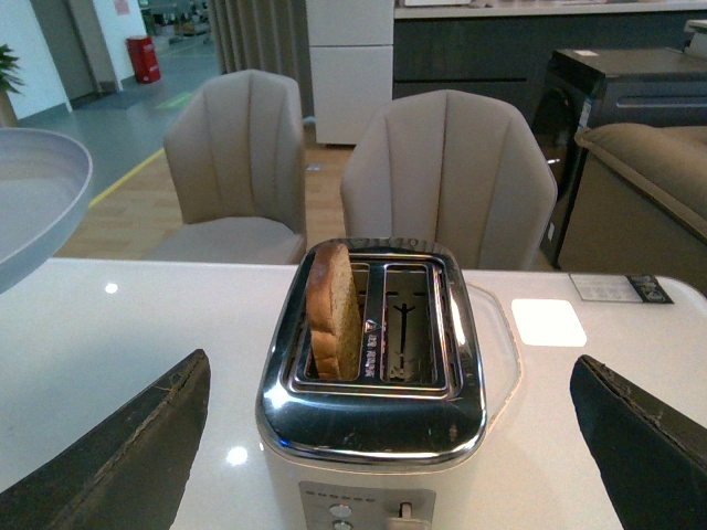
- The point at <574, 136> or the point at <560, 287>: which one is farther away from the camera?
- The point at <574, 136>
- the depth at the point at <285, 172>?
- 1.38 m
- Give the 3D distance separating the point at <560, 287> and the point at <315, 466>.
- 0.57 m
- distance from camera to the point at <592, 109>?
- 1.65 m
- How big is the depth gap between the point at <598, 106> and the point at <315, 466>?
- 1.37 m
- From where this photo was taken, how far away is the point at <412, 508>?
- 0.28 m
